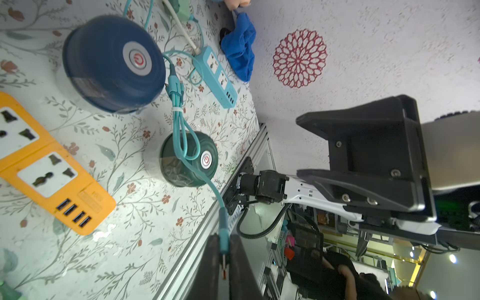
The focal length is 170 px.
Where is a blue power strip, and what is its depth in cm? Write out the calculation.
Position in the image: (215, 79)
Edge pixels: (201, 52), (232, 107)
Span in the image = sqrt((232 - 201)^2 + (107 - 52)^2) = 63 px
Actual span ≈ 14.7 cm
Distance = focal length * actual span / span in the image = 170 * 14.7 / 63 = 39.7 cm
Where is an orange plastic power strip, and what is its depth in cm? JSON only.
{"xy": [39, 167], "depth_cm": 16.7}
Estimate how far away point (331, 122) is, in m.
0.15
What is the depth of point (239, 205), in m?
0.53
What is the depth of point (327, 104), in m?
0.60
